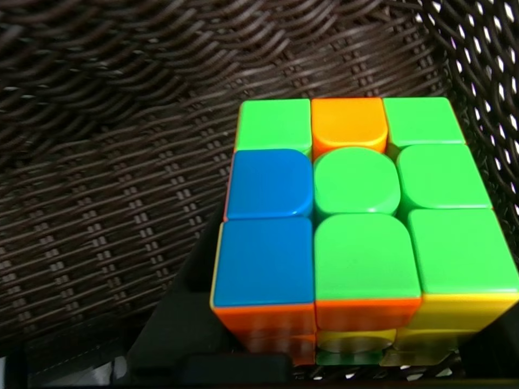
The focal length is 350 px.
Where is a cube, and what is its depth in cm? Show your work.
Pixel: (357, 179)
Edge pixels: (315, 185), (398, 178)
Span in the image = √((398 − 315)² + (185 − 178)²) = 83 px
Real span ≈ 1.8 cm
Distance from the camera = focal length × real span / span in the image = 350 × 1.8 / 83 = 7.6 cm
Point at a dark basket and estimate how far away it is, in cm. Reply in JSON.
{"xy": [111, 81], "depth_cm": 13.7}
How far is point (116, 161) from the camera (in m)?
0.154
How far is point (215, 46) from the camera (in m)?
0.139
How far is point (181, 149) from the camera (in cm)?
15.4
